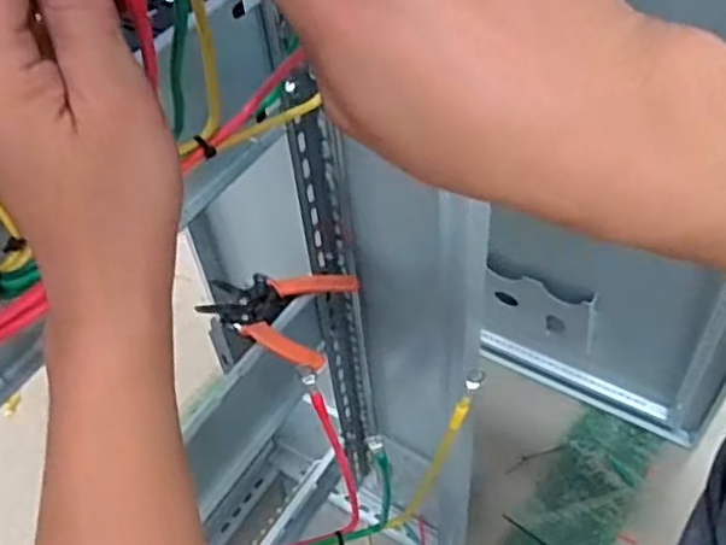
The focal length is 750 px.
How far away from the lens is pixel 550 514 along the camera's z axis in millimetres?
1208

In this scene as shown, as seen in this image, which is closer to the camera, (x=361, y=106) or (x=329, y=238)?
(x=361, y=106)

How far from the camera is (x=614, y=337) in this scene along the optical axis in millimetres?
1115

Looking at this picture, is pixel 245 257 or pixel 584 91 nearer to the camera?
pixel 584 91

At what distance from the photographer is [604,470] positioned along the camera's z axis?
123.9 centimetres

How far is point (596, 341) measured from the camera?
3.719ft

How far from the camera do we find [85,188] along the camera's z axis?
25.1 cm

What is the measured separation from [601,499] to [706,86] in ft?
3.71

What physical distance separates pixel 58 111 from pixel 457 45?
13.3 cm

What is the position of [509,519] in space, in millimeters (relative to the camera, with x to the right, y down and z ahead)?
(235, 396, 1209)

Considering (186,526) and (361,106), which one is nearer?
(361,106)

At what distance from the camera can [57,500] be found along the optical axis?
0.896 feet

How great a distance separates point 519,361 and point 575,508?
0.25 metres

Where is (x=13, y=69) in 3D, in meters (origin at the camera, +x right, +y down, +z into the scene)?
(-0.110, -0.064, 0.238)

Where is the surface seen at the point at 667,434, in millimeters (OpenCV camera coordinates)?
(499, 266, 1234)

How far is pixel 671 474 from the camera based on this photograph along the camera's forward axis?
1.23m

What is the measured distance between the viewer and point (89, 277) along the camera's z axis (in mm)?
262

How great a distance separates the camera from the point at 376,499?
115.0 cm

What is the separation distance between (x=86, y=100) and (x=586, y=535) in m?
1.12

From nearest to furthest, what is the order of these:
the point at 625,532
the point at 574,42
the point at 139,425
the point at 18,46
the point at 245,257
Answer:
the point at 574,42, the point at 18,46, the point at 139,425, the point at 245,257, the point at 625,532

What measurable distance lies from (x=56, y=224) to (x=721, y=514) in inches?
25.66

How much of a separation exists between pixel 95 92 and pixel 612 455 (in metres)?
1.18

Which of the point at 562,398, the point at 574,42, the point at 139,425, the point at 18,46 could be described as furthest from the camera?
the point at 562,398
